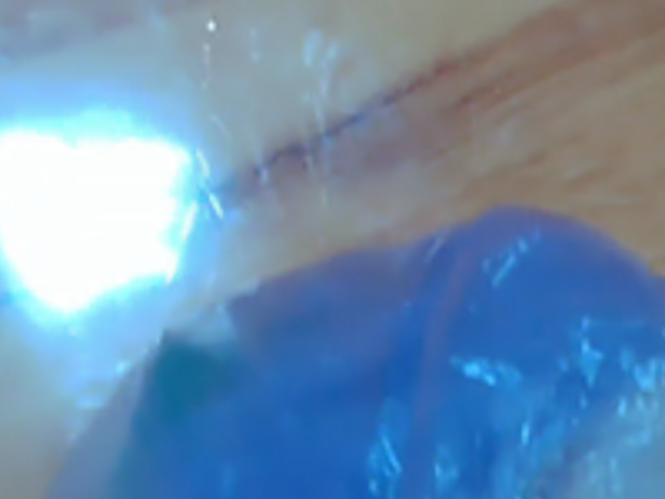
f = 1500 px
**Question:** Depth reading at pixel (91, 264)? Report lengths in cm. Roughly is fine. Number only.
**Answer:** 34

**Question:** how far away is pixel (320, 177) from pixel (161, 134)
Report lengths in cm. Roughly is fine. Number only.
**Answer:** 4

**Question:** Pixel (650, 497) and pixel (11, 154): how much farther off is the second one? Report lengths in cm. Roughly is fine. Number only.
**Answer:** 10

